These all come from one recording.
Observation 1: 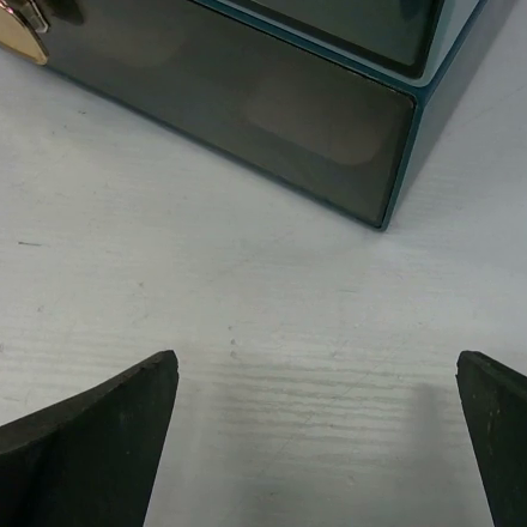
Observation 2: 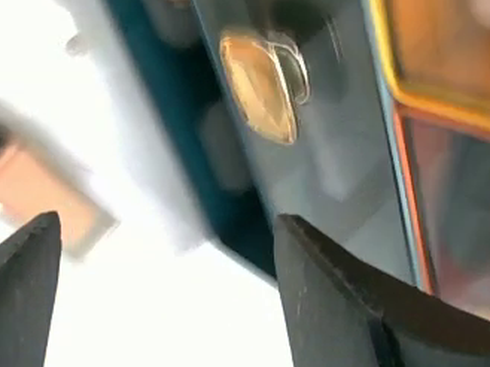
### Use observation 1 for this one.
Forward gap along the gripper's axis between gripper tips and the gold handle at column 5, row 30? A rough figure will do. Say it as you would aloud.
Eleven centimetres.

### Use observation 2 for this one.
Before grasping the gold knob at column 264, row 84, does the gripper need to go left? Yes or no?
No.

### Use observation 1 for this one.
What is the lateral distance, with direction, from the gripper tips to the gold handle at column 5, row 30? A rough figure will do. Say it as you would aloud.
Left by twelve centimetres.

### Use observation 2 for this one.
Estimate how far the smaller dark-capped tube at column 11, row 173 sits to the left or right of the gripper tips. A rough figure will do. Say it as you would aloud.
Left by eight centimetres.

